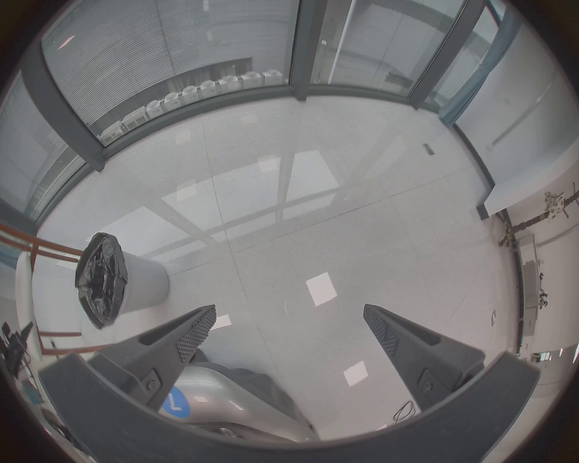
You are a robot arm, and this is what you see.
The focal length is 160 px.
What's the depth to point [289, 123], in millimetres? Roughly 743 mm.
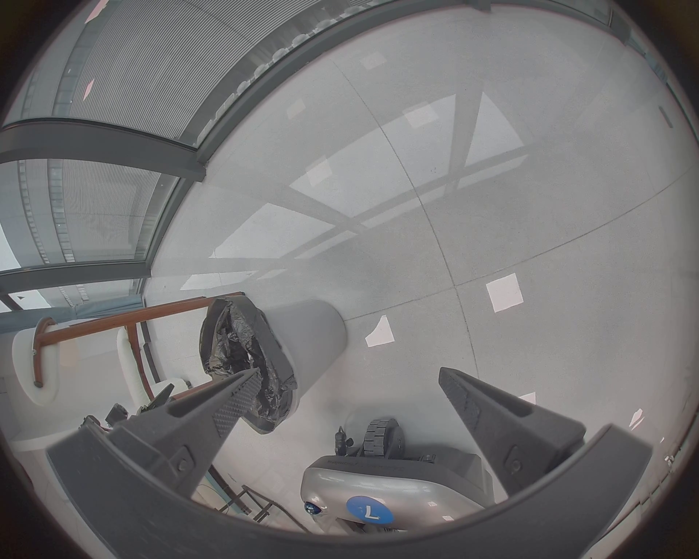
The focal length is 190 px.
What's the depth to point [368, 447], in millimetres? Roughly 357 mm.
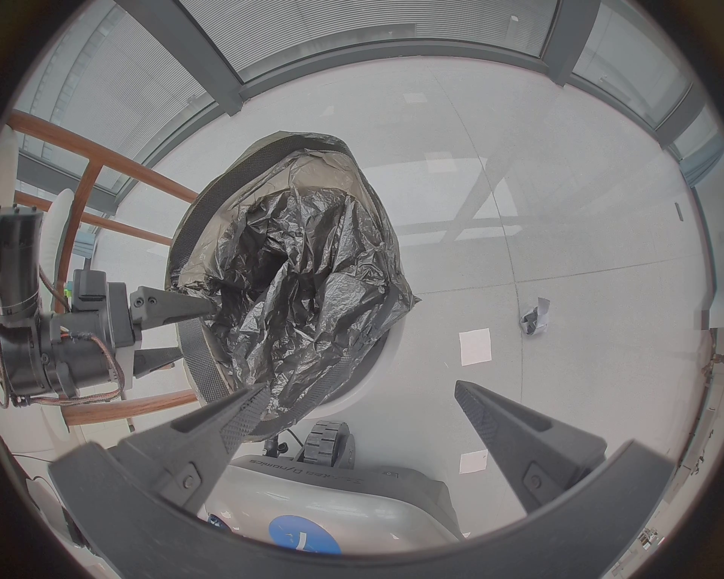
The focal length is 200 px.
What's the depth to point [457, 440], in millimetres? Roughly 330 mm.
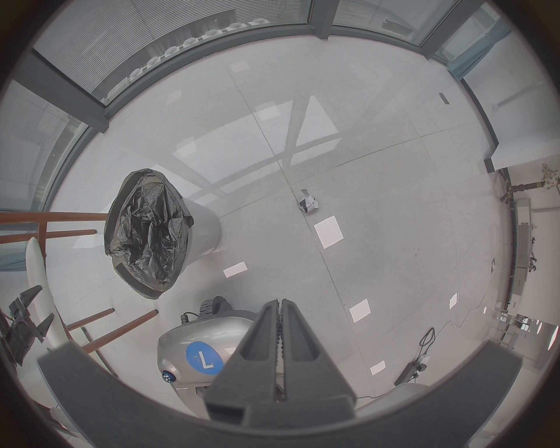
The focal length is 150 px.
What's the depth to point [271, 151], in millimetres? Roughly 521 mm.
